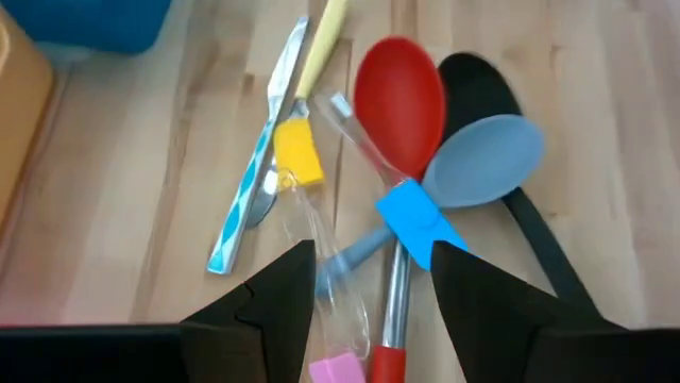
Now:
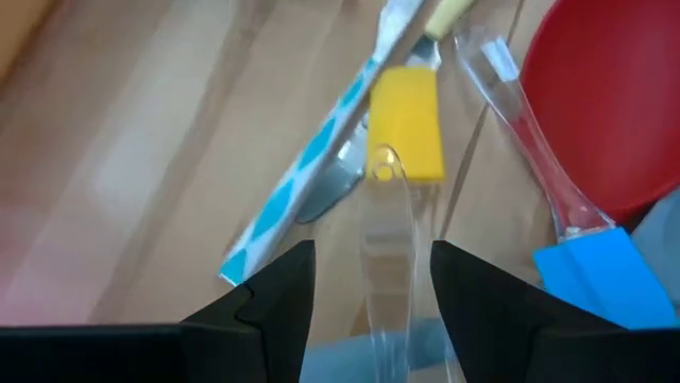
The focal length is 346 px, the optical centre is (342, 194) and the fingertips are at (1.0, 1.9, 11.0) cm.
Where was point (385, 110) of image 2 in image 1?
[283, 149]
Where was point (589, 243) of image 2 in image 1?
[401, 192]
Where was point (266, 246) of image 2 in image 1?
[232, 246]
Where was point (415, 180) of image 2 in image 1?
[306, 184]
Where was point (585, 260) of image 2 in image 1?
[402, 203]
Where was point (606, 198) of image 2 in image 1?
[407, 167]
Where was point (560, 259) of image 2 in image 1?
[390, 205]
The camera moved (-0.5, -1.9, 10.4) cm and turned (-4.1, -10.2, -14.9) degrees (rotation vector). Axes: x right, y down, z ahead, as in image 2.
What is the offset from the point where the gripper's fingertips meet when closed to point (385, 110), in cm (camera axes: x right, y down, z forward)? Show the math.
In image 1: (283, 149)
Lens distortion: small
Corrected for the turn = (283, 149) rotated by (4.1, 10.2, 14.9) degrees = (361, 119)
Parallax in x = 361 - 385 = -24 px
Pixels from centre = 361 - 342 = 19 px
Depth = (focal length × move right - pixels from centre × move ahead) / parallax = (346 × (-0.5) - 19 × 10.4) / (-24) = (-173 - 197.6) / (-24) = -370.6 / (-24) = 15.4 cm
Right of the camera = (x - centre x) × depth / focal length = (385 - 342) × 15.4 / 346 = 1.9 cm
Down from the camera = (y - centre y) × depth / focal length = (110 - 194) × 15.4 / 346 = -3.7 cm
Offset = (right, down, depth) - fingertips = (1.9, -3.7, 15.4) - (1.0, 1.9, 11.0) = (0.9, -5.6, 4.4) cm
Is that point where the fingertips would close? no
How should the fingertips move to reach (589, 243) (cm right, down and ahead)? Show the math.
In image 1: (401, 192)
Lens distortion: small
Corrected for the turn = (401, 192) rotated by (4.1, 10.2, 14.9) degrees = (468, 191)
Parallax in x = 468 - 589 = -121 px
Pixels from centre = 468 - 342 = 126 px
Depth = (focal length × move right - pixels from centre × move ahead) / parallax = (346 × (-0.5) - 126 × 10.4) / (-121) = (-173 - 1310.4) / (-121) = -1483.4 / (-121) = 12.3 cm
Right of the camera = (x - centre x) × depth / focal length = (589 - 342) × 12.3 / 346 = 8.8 cm
Down from the camera = (y - centre y) × depth / focal length = (243 - 194) × 12.3 / 346 = 1.7 cm
Offset = (right, down, depth) - fingertips = (8.8, 1.7, 12.3) - (1.0, 1.9, 11.0) = (7.8, -0.2, 1.3) cm
Is that point where the fingertips would close? no
